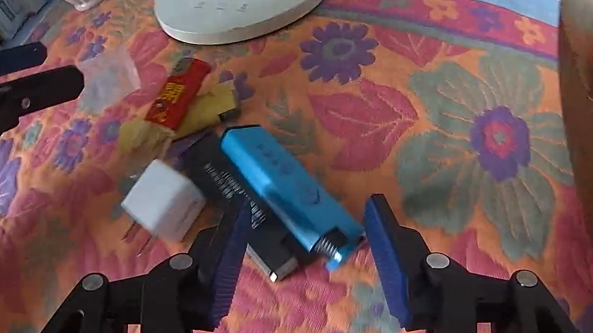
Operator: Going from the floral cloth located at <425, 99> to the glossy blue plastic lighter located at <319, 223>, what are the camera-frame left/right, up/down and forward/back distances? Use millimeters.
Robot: 62 left, 53 down, 49 back
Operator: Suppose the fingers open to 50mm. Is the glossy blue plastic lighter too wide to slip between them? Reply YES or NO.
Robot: NO
